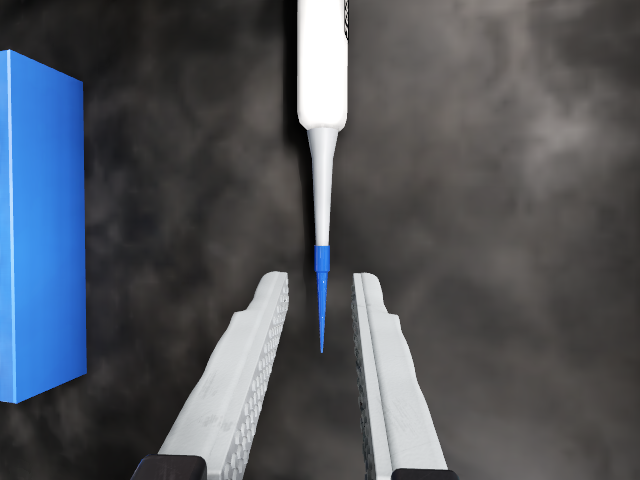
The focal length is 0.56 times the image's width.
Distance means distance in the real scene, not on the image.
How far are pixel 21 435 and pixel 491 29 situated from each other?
430 mm

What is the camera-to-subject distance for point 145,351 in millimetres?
256

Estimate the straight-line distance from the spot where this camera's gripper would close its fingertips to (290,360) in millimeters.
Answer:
83

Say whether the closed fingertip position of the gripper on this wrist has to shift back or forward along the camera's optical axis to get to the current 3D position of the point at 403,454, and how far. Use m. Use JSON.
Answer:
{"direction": "back", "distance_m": 0.094}

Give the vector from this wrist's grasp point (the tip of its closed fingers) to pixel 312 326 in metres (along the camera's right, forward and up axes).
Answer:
(-0.005, 0.058, -0.031)

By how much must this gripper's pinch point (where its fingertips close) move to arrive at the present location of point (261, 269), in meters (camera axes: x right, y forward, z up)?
(-0.037, 0.065, 0.004)

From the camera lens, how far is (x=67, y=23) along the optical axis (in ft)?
0.873

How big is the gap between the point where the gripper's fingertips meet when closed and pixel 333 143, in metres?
0.084

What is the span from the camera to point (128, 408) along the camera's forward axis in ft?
0.855

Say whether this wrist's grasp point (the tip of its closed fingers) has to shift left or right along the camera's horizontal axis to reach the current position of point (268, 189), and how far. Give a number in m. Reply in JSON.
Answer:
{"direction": "left", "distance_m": 0.032}

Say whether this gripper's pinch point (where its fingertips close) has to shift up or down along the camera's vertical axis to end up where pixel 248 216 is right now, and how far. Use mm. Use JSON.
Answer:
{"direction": "up", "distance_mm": 37}

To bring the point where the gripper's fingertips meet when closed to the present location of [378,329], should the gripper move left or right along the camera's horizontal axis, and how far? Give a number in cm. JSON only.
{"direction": "right", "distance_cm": 1.9}

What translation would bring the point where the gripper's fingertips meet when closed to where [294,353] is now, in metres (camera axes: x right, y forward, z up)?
(-0.016, 0.061, -0.048)

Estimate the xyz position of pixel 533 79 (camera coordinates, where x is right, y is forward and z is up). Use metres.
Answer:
(0.111, 0.191, 0.084)

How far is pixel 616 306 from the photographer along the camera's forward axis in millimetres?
184

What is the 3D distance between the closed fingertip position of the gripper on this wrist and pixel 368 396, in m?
0.080

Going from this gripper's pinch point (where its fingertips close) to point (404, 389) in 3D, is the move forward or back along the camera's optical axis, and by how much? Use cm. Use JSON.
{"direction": "back", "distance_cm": 7.6}

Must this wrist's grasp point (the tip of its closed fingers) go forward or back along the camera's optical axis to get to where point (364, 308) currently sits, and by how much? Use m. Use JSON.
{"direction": "back", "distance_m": 0.035}

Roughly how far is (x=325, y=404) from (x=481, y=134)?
180mm

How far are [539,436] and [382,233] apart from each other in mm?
136
